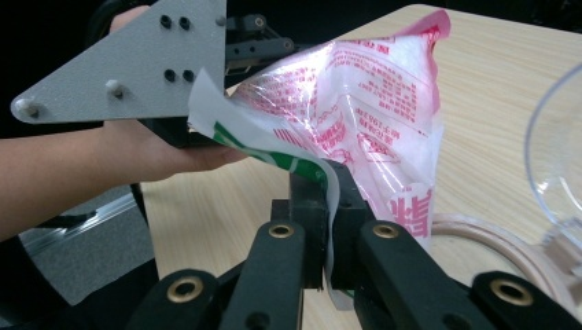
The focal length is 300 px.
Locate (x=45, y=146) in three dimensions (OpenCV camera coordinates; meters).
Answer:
(-0.190, -0.015, 0.230)

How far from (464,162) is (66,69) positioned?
0.312 metres

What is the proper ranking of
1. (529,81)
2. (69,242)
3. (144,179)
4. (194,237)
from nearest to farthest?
1. (144,179)
2. (194,237)
3. (529,81)
4. (69,242)

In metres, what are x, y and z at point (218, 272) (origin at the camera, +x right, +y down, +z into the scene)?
(-0.063, 0.096, 0.265)

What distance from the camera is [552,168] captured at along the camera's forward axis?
127 millimetres

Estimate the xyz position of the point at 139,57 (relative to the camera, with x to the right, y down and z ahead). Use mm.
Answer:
(-56, -41, 111)

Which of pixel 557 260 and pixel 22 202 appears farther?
pixel 22 202

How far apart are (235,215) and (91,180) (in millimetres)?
132

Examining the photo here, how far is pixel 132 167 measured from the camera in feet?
0.675

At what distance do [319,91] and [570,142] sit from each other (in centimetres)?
11.2

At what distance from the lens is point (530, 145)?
0.126m

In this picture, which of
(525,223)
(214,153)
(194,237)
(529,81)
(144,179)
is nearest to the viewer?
(214,153)

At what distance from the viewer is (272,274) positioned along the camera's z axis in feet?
0.195

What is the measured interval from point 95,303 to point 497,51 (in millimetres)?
622

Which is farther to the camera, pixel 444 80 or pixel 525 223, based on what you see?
pixel 444 80

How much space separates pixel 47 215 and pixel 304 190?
270 millimetres

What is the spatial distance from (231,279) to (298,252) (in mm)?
17

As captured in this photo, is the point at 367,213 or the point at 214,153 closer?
the point at 367,213

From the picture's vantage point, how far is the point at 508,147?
29.1 centimetres

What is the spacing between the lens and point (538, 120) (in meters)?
0.121

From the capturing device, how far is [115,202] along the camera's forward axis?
135.6 cm

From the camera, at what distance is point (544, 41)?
401 millimetres

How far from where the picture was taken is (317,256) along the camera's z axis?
3.28 inches
